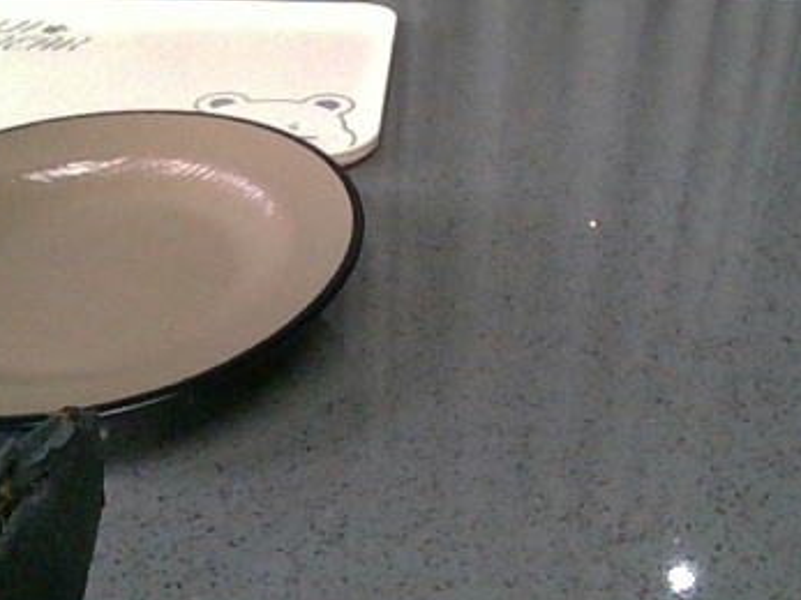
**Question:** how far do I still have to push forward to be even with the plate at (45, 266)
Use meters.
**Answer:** Roughly 0.258 m ahead of the tips.

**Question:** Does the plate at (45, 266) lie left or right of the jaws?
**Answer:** Pretty sure it's left.

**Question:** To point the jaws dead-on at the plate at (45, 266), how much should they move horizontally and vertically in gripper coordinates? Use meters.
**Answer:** The gripper should go 0.154 m left and 0.141 m down.

